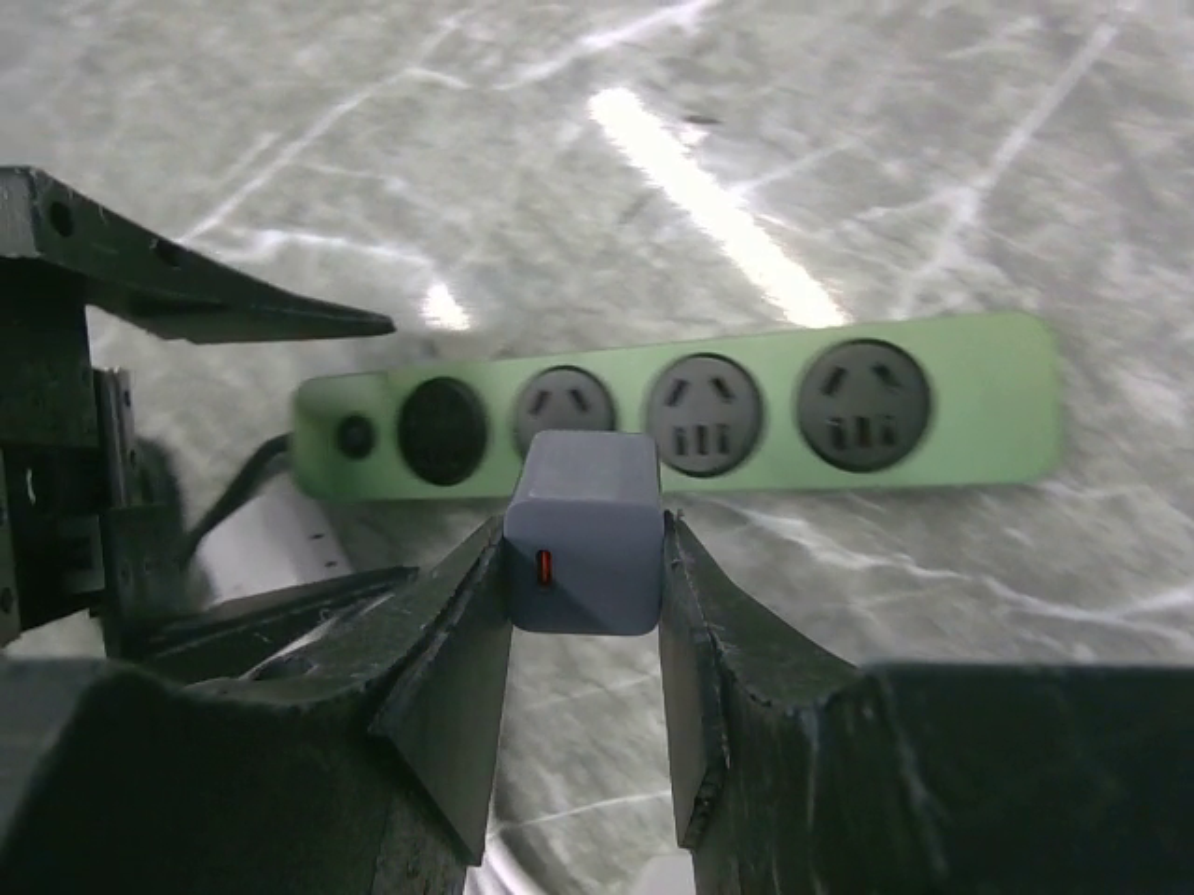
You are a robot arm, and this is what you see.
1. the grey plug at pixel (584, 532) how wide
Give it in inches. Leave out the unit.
1
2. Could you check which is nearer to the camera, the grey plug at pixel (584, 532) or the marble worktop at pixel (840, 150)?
grey plug
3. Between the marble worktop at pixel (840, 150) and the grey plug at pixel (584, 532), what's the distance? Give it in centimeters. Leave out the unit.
17
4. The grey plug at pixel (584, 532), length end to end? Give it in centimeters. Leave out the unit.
4
